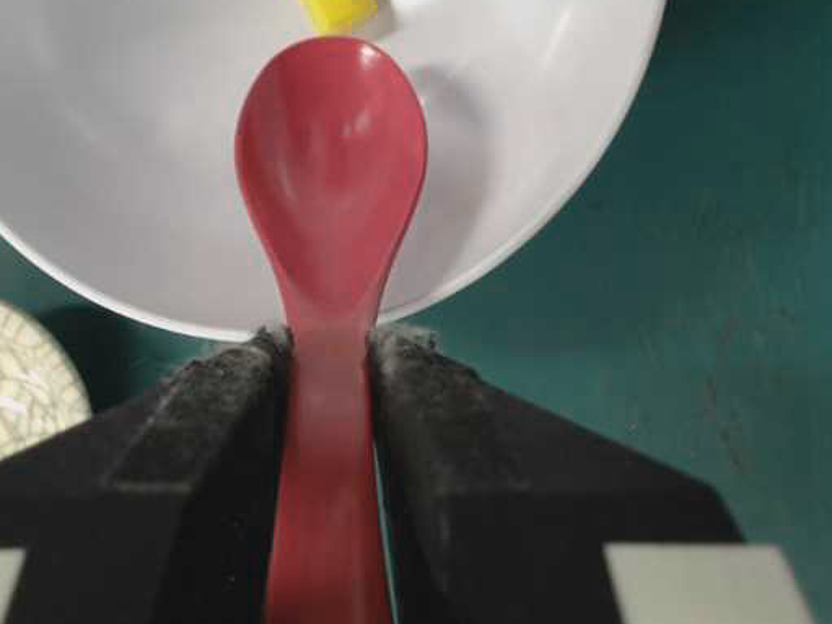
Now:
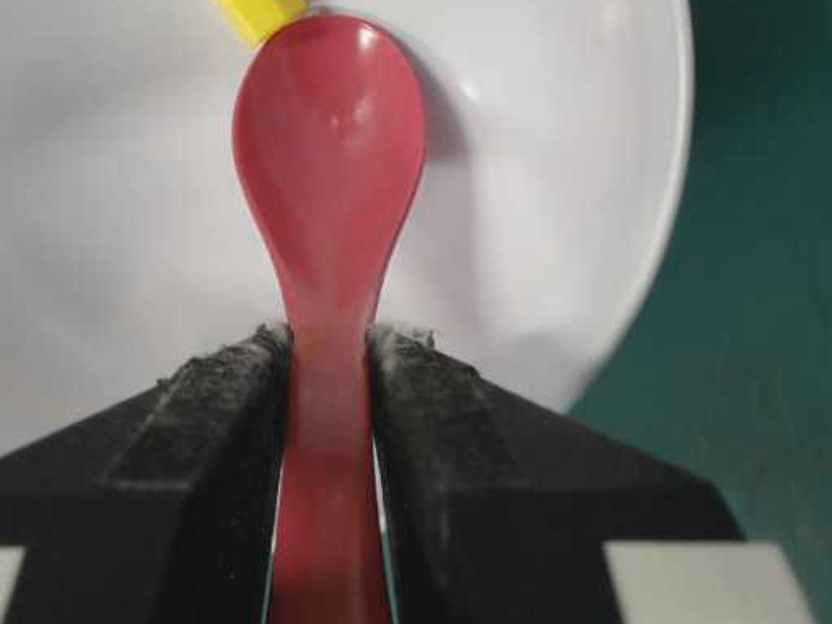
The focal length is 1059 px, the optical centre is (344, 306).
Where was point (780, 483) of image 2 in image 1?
[753, 334]
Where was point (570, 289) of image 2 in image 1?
[563, 120]
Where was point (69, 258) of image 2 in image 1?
[109, 106]
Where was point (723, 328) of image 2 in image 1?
[705, 190]
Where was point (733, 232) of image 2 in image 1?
[716, 101]
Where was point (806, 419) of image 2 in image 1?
[779, 275]
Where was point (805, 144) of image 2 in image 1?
[783, 19]
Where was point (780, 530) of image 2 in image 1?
[752, 378]
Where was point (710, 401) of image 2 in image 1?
[691, 258]
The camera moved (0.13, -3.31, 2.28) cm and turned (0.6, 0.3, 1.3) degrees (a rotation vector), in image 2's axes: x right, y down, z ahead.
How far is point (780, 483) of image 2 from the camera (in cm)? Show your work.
Match in image 1: (753, 334)
Lens distortion: small
Without the rotation = (753, 334) rotated by (-0.6, -0.3, -1.3) degrees = (747, 336)
Parallax in y = 336 - 483 = -147 px
Pixels from centre = 336 - 306 = 30 px
Depth = (focal length × move down - pixels from centre × move ahead) / parallax = (1059 × (-3.31) - 30 × 2.28) / (-147) = (-3505.29 - 68.4) / (-147) = -3573.69 / (-147) = 24.3 cm
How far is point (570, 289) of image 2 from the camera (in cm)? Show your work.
Match in image 1: (563, 120)
Lens distortion: small
Without the rotation = (563, 120) rotated by (-0.6, -0.3, -1.3) degrees = (553, 127)
Parallax in y = 127 - 289 = -162 px
Pixels from centre = 127 - 306 = -179 px
Depth = (focal length × move down - pixels from centre × move ahead) / parallax = (1059 × (-3.31) - (-179) × 2.28) / (-162) = (-3505.29 - (-408.12)) / (-162) = -3097.17 / (-162) = 19.1 cm
